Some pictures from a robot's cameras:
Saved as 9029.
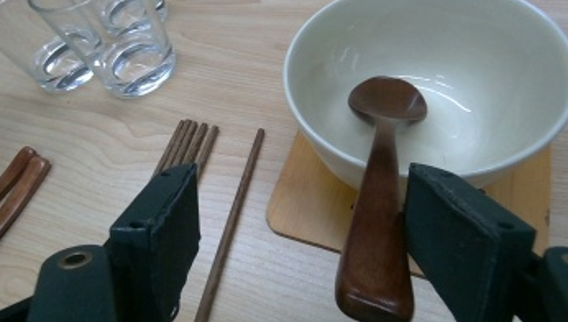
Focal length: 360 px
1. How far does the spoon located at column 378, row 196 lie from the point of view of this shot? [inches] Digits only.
3.8
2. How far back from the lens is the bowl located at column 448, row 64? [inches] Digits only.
8.1
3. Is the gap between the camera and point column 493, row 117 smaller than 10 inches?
Yes.
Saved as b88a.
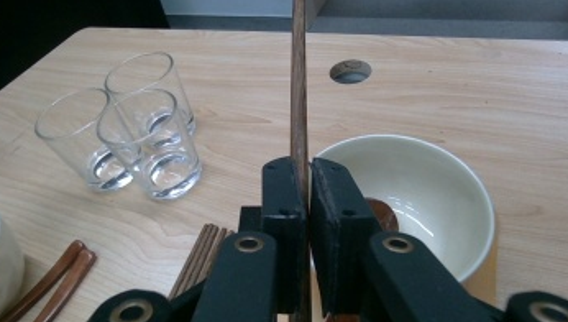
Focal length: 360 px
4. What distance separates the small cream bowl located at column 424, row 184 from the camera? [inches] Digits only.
10.3
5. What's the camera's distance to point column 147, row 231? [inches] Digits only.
12.8
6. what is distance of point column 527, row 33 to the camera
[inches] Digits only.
54.8
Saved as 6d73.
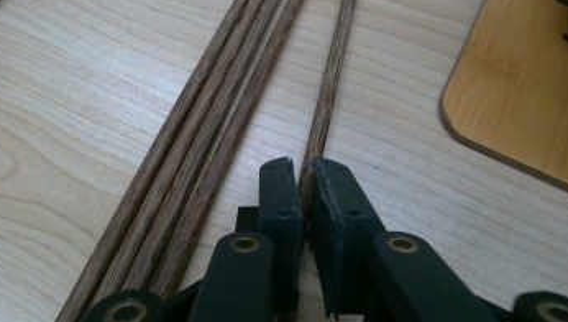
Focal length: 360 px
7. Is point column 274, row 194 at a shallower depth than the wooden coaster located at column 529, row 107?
Yes.
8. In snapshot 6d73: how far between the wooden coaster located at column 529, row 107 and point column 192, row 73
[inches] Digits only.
4.6
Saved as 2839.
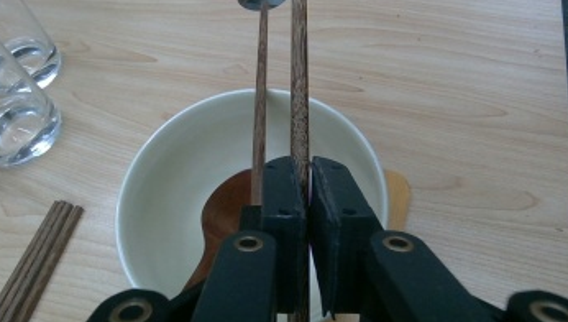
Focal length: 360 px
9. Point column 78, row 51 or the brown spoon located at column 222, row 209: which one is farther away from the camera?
point column 78, row 51
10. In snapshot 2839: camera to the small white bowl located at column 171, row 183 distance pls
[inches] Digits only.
7.5
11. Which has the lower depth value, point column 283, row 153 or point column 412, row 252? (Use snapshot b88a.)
point column 412, row 252
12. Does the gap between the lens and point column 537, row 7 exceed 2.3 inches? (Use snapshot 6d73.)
Yes.
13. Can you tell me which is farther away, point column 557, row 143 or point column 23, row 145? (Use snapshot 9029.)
point column 23, row 145
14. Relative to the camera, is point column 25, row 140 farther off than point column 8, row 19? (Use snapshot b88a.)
No.
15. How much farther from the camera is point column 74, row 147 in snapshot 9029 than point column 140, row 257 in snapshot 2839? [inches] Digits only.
4.3
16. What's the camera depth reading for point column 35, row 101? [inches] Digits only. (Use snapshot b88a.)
20.6
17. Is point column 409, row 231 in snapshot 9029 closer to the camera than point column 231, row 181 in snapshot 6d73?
Yes.
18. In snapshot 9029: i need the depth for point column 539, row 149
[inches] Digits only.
5.2
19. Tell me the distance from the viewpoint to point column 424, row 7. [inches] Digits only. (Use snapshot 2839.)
12.2
